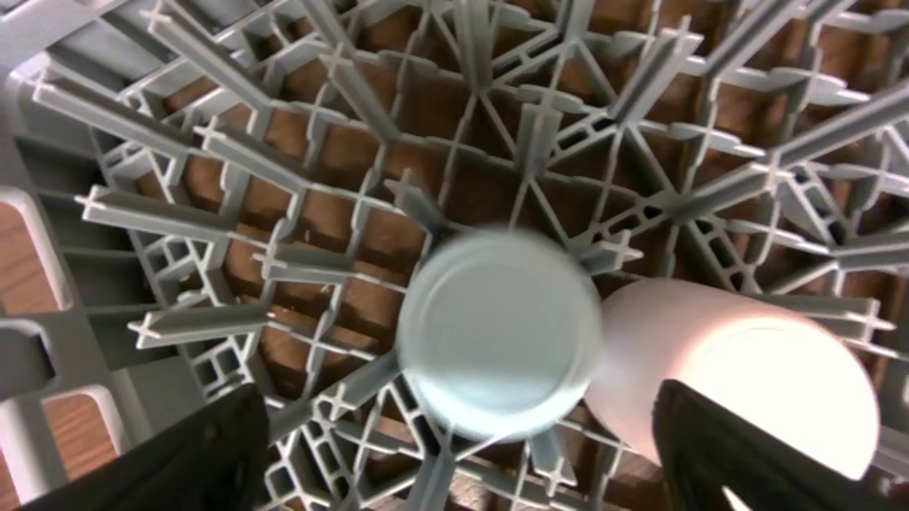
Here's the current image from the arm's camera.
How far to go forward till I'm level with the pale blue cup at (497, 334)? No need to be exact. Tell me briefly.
Approx. 0.04 metres.
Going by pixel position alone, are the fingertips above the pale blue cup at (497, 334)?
No.
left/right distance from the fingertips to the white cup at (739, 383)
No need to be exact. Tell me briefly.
0.08 metres right or so.
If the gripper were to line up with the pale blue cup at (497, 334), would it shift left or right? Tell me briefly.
Confirmed: right.
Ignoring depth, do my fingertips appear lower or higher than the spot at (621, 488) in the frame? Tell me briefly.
In the frame, the fingertips appear higher than the spot at (621, 488).
